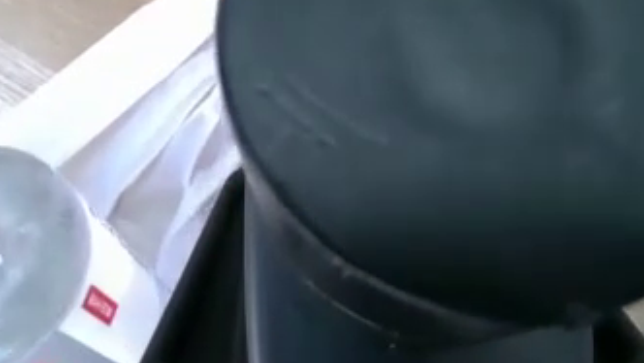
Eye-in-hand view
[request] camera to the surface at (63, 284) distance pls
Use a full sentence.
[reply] The camera is separated from the surface at (63, 284) by 134 mm.
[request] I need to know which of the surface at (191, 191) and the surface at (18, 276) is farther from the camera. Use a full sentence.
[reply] Of the surface at (191, 191) and the surface at (18, 276), the camera is farther from the surface at (191, 191).
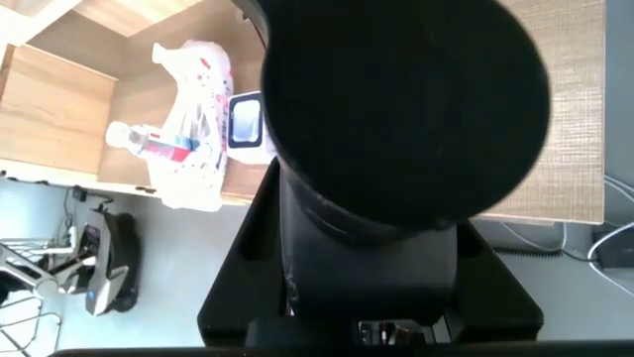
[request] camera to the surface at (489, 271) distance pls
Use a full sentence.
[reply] The camera is separated from the surface at (489, 271) by 81 mm.
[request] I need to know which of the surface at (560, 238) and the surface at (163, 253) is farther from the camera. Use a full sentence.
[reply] Of the surface at (560, 238) and the surface at (163, 253), the camera is farther from the surface at (163, 253).
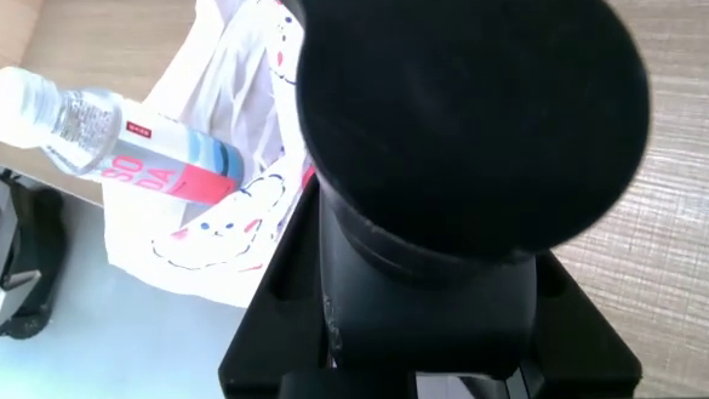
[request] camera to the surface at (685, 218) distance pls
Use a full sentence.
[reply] The camera is separated from the surface at (685, 218) by 189 mm.
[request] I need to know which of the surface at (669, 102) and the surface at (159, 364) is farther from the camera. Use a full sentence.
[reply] Of the surface at (669, 102) and the surface at (159, 364), the camera is farther from the surface at (159, 364).
